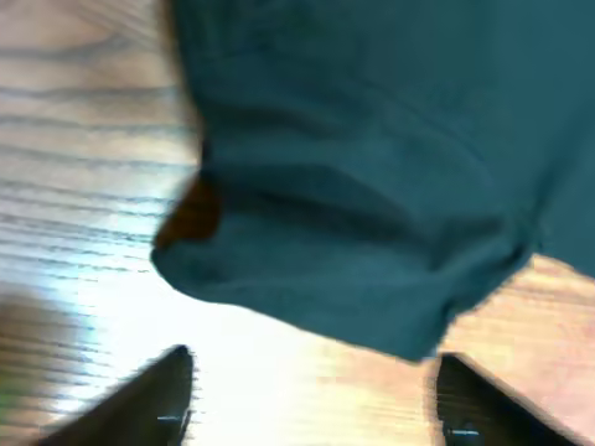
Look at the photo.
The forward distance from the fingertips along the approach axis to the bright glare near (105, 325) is 59 mm.
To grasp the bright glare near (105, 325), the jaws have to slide left.
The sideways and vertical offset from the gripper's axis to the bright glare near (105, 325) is 87 mm left and 38 mm down.
